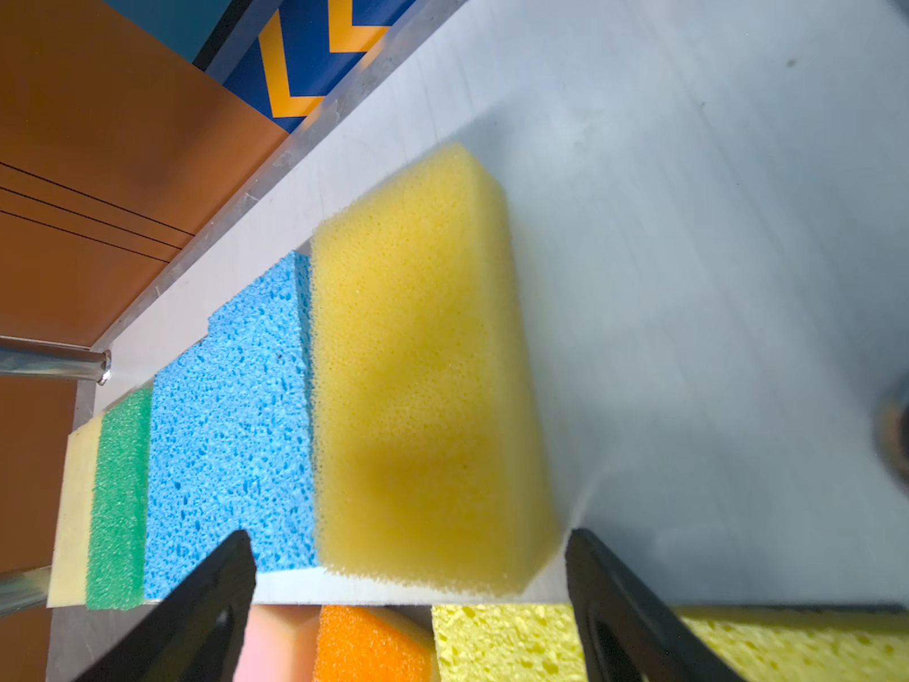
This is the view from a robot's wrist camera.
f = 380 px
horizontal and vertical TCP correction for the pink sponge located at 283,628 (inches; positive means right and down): (-3, +6)
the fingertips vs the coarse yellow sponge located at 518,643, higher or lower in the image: higher
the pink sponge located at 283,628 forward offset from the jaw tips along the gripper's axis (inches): 2
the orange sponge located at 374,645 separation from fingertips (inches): 5
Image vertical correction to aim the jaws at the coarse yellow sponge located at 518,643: down
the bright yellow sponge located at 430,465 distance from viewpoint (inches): 4
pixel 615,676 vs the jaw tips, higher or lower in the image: lower
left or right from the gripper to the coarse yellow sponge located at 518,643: right
